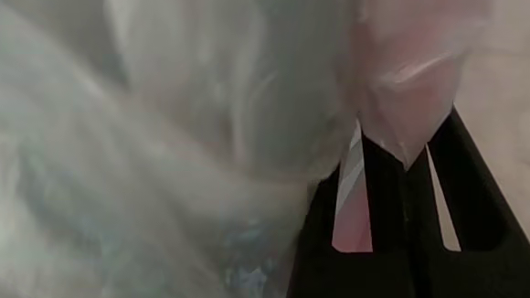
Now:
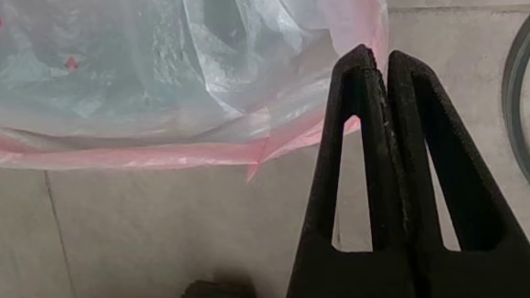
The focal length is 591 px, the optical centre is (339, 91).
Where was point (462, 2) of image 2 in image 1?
out of view
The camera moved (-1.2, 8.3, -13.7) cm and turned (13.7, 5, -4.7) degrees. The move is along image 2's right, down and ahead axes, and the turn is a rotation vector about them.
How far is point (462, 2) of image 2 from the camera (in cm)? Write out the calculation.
In image 1: out of view, so can't triangulate
Depth ≈ 47.8 cm
